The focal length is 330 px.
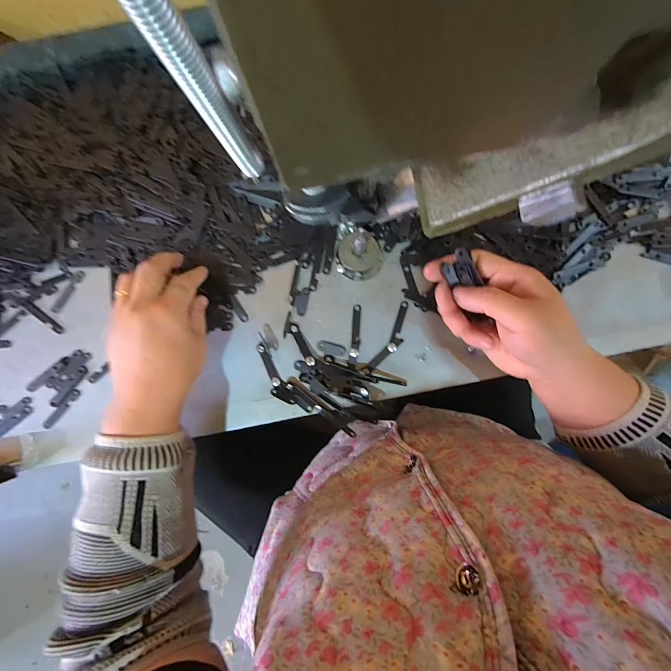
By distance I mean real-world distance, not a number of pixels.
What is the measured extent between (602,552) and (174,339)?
0.314 meters

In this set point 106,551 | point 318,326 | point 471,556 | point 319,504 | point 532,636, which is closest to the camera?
point 532,636

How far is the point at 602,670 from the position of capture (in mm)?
137

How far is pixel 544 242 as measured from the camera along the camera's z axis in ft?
1.048

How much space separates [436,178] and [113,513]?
1.027 feet

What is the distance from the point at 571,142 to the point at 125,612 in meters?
0.380

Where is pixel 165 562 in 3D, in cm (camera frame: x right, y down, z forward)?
(-13.4, 18.0, 25.7)

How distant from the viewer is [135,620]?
0.237 meters

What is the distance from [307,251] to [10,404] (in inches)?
13.77

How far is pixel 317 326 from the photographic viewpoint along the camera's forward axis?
0.342 metres

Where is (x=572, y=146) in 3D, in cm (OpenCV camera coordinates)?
(8.7, -6.9, 12.0)

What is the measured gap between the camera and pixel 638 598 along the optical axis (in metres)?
0.149

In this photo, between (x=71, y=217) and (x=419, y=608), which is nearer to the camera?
(x=419, y=608)

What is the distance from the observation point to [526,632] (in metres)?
0.163

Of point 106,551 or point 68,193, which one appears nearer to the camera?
point 106,551

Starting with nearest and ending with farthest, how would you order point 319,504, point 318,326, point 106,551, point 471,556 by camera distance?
point 471,556 → point 106,551 → point 319,504 → point 318,326

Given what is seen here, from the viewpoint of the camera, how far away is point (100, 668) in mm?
220

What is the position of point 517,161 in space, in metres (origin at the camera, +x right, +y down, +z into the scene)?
(0.076, -0.072, 0.136)

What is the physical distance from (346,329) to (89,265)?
0.900ft

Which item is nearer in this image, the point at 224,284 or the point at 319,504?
the point at 319,504

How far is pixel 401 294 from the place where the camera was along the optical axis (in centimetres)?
33.9

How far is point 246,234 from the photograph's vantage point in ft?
1.121

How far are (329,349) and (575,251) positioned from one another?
26.4 cm
